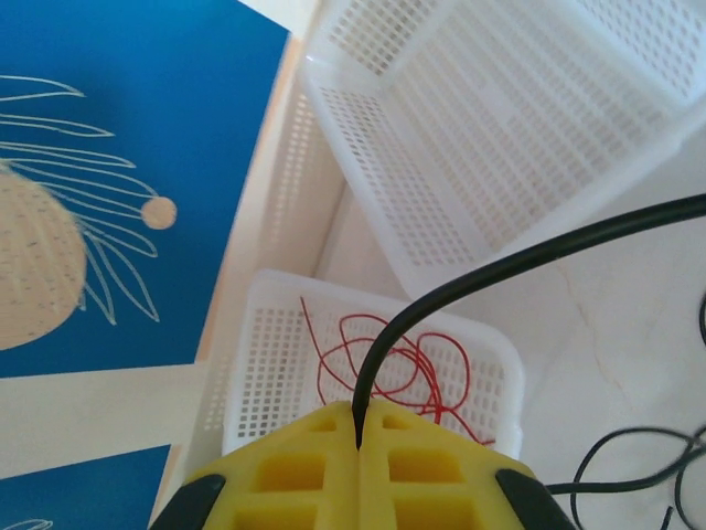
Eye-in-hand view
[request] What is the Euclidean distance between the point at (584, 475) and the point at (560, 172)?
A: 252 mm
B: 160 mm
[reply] A
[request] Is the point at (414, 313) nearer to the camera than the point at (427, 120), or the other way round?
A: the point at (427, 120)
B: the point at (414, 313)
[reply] B
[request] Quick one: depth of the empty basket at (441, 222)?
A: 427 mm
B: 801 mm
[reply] A
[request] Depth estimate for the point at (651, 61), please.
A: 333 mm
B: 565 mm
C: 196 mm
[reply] A
